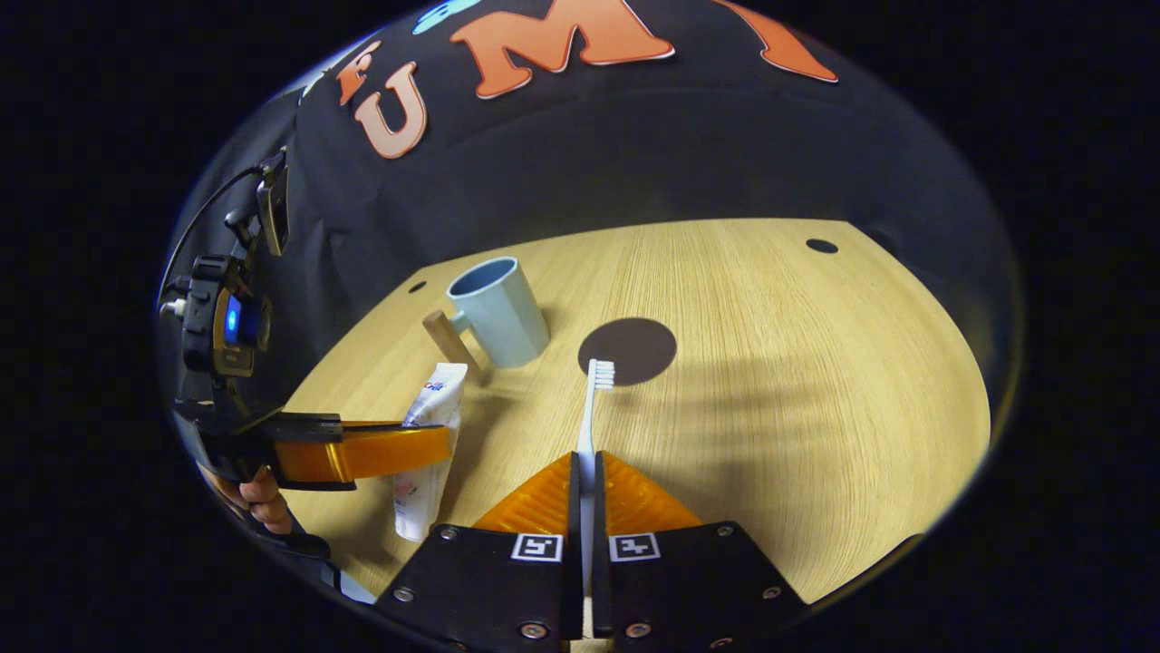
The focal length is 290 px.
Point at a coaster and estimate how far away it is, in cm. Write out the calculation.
Location: (627, 350)
Edge pixels: (578, 355), (675, 348)
Size in the image = √((675 − 578)² + (355 − 348)²) = 97 px
True size ≈ 10.2 cm
Depth = focal length × true size ÷ size in the image = 290 × 10.2 ÷ 97 = 30.5 cm
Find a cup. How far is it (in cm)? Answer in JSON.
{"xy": [499, 310], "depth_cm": 26.5}
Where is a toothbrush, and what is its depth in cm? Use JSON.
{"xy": [587, 435], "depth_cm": 15.3}
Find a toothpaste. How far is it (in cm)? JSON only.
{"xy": [420, 500], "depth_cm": 15.7}
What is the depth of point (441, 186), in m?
0.555
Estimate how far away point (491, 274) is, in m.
0.310
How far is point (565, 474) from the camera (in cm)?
12.0
